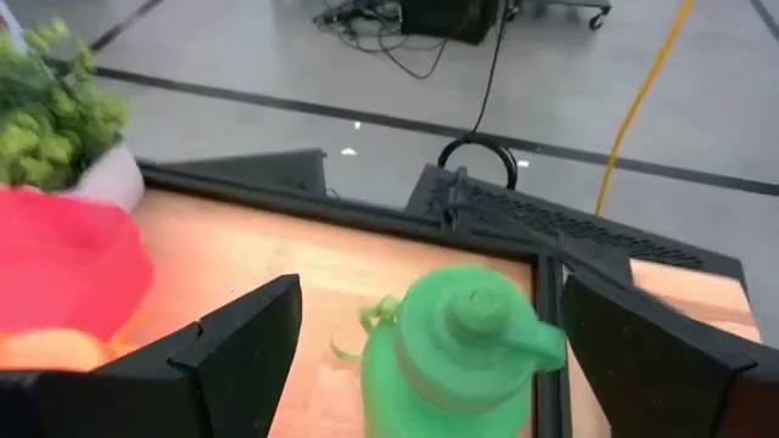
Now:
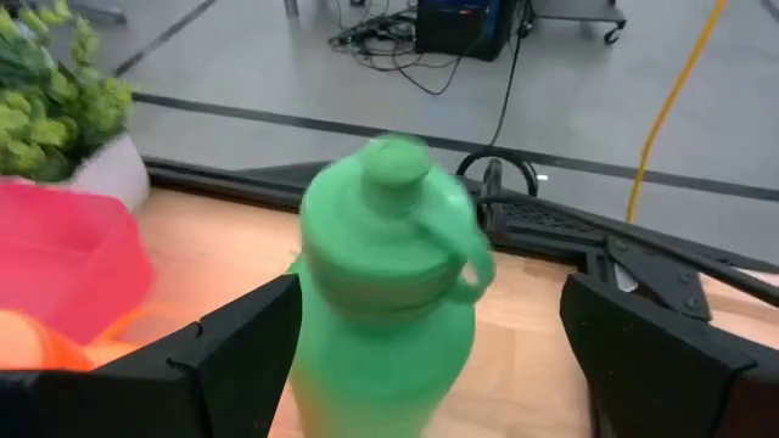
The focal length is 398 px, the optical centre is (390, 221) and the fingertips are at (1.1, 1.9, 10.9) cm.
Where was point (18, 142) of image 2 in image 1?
[29, 158]
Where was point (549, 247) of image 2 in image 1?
[507, 249]
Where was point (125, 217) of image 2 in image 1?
[129, 224]
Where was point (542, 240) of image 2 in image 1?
[501, 242]
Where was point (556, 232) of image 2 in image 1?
[514, 236]
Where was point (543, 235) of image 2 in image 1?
[502, 238]
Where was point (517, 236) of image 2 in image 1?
[480, 239]
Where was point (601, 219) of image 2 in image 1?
[568, 211]
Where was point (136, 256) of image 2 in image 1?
[138, 259]
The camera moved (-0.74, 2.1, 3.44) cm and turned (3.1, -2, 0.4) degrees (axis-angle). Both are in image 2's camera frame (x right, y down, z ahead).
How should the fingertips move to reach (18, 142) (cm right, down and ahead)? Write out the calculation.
Match in image 1: (29, 158)
Lens distortion: small
Corrected for the turn = (29, 158) rotated by (-3.1, 2, -0.4) degrees = (56, 184)
Shift in y = 184 - 142 = 42 px
Pixels from centre = 184 - 221 = -37 px
Depth = (focal length · move down - pixels from centre · move ahead) / shift = (398 · 2.1 - (-37) · 3.44) / 42 = (835.8 - (-127.28)) / 42 = 963.08 / 42 = 22.9 cm
Right of the camera ≈ -21.7 cm
Down from the camera ≈ -4.6 cm
From the fingertips = (right, down, depth) - fingertips = (-21.7, -4.6, 22.9) - (1.1, 1.9, 10.9) = (-22.8, -6.5, 12.0) cm
Between the fingers? no
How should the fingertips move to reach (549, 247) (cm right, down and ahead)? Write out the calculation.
Match in image 1: (507, 249)
Lens distortion: small
Corrected for the turn = (507, 249) rotated by (-3.1, 2, -0.4) degrees = (523, 270)
Shift in x = 523 - 549 = -26 px
Pixels from centre = 523 - 390 = 133 px
Depth = (focal length · move right - pixels from centre · move ahead) / shift = (398 · (-0.74) - 133 · 3.44) / (-26) = (-294.52 - 457.52) / (-26) = -752.04 / (-26) = 28.9 cm
Right of the camera = (x - centre x) · depth / focal length = (549 - 390) · 28.9 / 398 = 11.5 cm
Down from the camera = (y - centre y) · depth / focal length = (247 - 221) · 28.9 / 398 = 1.9 cm
From the fingertips = (right, down, depth) - fingertips = (11.5, 1.9, 28.9) - (1.1, 1.9, 10.9) = (10.4, 0.0, 18.0) cm
Between the fingers? no
